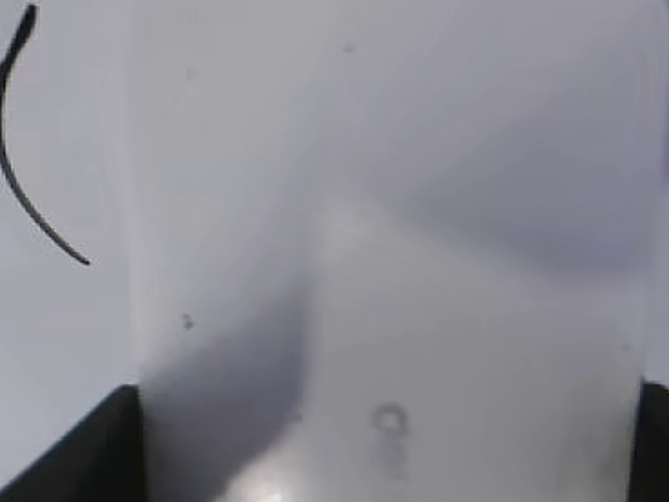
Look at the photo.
lens-to-point at (254, 472) distance: 4.6 in.
the eraser seen at (390, 212) ↔ the point at (158, 254) distance: 1.1 in.
the point at (407, 214)–the point at (254, 472) distance: 1.6 in.
